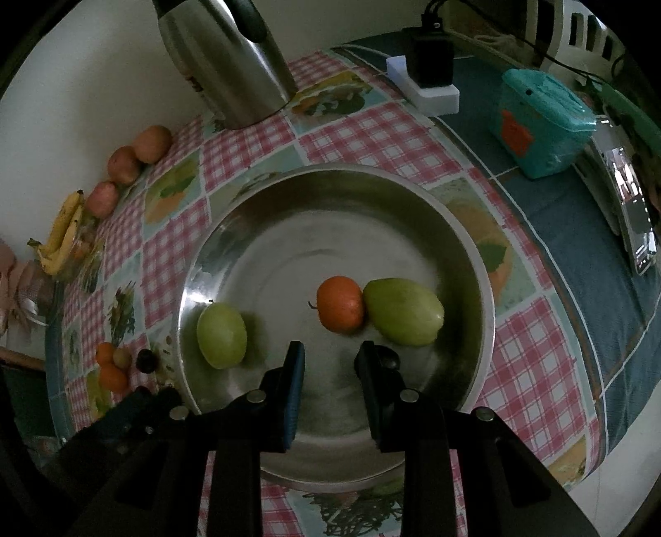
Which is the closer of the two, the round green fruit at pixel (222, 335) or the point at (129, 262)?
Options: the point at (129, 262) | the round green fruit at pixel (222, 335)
the round green fruit at pixel (222, 335)

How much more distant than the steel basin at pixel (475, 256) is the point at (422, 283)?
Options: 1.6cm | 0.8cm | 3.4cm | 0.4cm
3.4cm

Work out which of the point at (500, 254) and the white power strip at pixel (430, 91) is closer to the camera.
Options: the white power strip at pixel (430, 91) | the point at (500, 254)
the point at (500, 254)

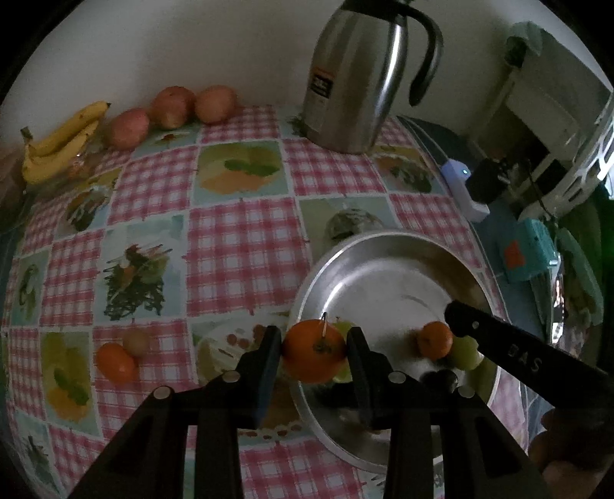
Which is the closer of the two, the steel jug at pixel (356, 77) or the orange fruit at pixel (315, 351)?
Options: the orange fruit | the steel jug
the orange fruit

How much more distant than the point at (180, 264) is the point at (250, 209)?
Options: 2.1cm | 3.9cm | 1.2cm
3.9cm

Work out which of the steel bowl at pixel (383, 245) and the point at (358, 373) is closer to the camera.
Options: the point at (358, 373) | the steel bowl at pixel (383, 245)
the point at (358, 373)

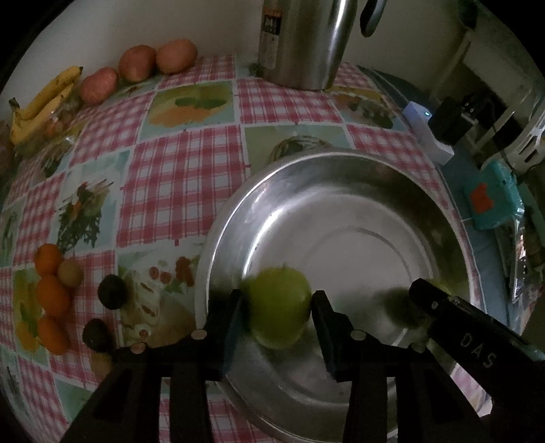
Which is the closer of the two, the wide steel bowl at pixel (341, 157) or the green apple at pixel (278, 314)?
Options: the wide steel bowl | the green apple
the green apple

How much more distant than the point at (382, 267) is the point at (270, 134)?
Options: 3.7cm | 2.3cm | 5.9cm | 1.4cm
3.7cm

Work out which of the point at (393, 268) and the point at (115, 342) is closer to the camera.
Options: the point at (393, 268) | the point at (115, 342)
the point at (115, 342)

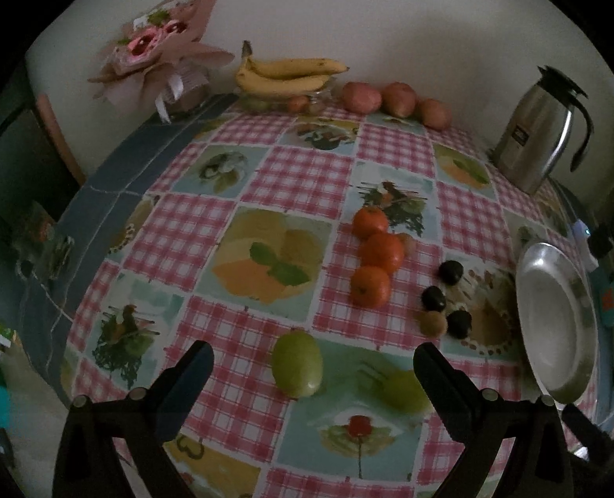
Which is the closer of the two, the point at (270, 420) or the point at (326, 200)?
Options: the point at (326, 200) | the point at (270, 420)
the point at (270, 420)

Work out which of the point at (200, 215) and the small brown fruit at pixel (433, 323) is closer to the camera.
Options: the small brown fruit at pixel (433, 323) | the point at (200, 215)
the small brown fruit at pixel (433, 323)

